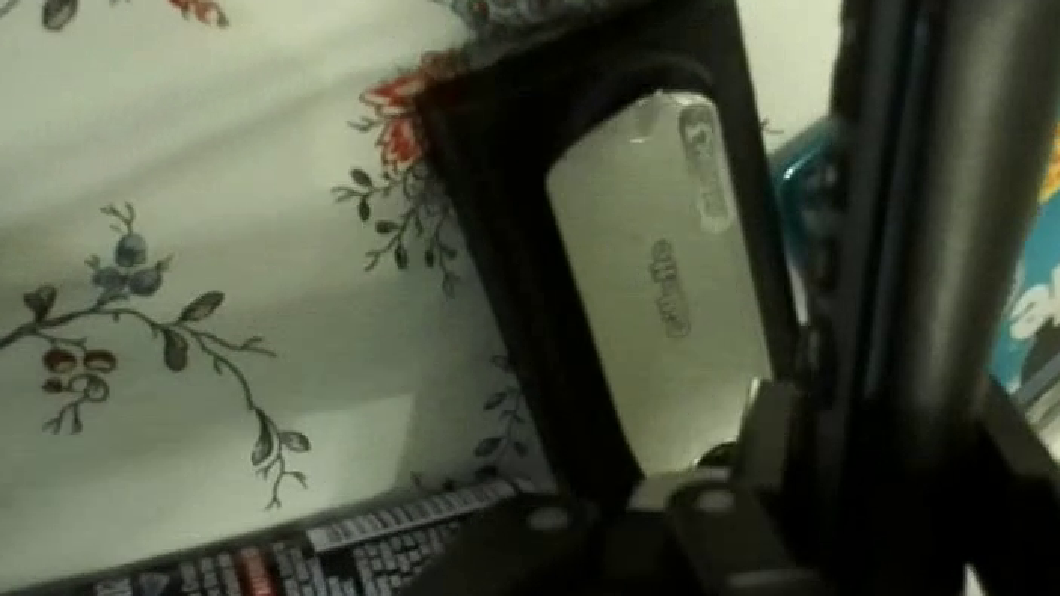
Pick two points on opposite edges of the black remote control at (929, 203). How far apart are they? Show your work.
Real span: about 2.8 cm
Opposite edges: (816, 182), (1030, 222)
Apparent span = sqrt((1030 - 816)^2 + (222 - 182)^2) = 218 px
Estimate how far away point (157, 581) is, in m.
0.191
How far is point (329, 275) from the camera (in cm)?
19.5
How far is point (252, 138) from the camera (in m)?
0.178
